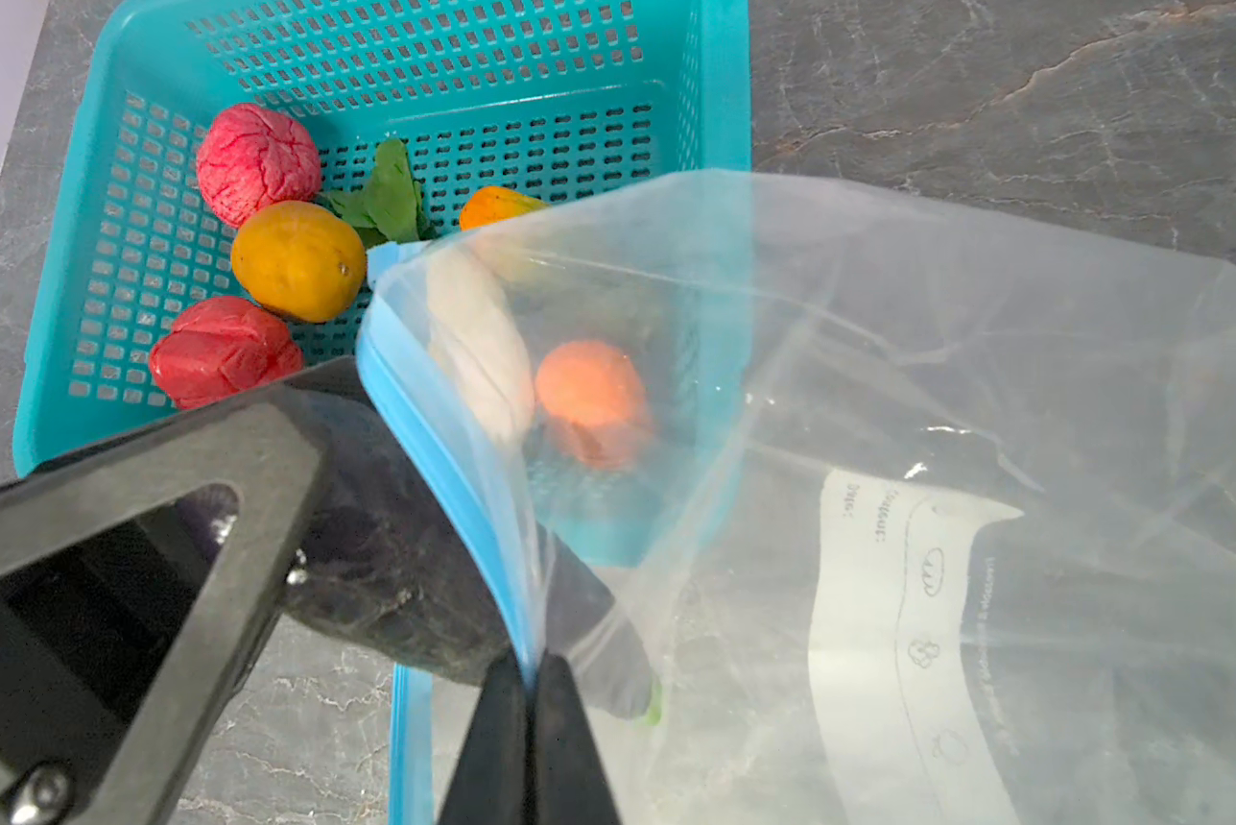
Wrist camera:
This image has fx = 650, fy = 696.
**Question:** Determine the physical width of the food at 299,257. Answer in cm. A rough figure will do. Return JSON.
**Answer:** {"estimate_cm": 7}

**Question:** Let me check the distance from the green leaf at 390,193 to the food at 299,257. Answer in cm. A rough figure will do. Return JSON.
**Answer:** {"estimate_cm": 7}

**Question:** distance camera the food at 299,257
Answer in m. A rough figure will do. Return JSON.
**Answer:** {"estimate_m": 0.35}

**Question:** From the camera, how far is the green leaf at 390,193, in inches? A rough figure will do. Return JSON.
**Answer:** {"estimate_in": 16}

